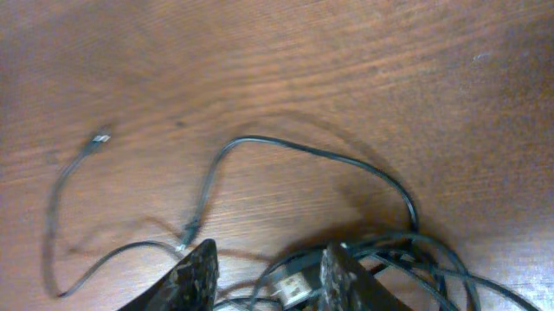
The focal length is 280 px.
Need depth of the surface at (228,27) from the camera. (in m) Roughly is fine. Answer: 0.17
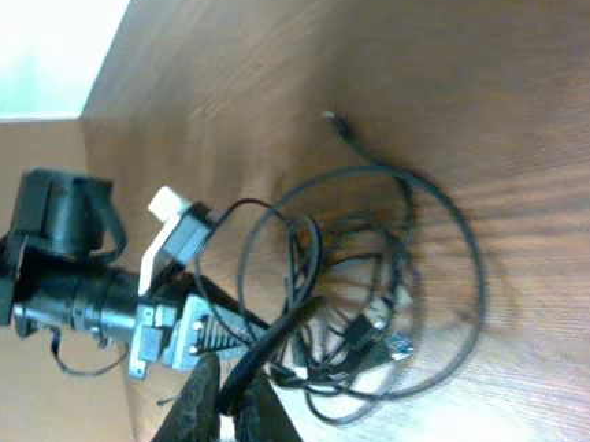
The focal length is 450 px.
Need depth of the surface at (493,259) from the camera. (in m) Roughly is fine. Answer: 0.24
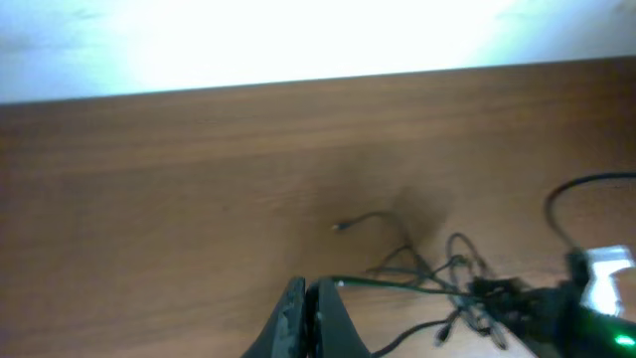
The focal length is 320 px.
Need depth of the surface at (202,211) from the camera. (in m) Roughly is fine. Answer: 0.52
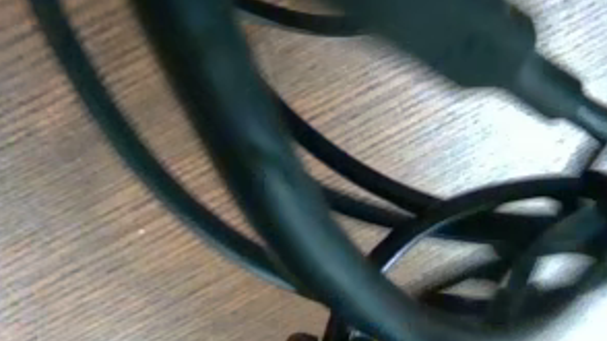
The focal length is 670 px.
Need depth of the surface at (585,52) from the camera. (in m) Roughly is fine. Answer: 0.14
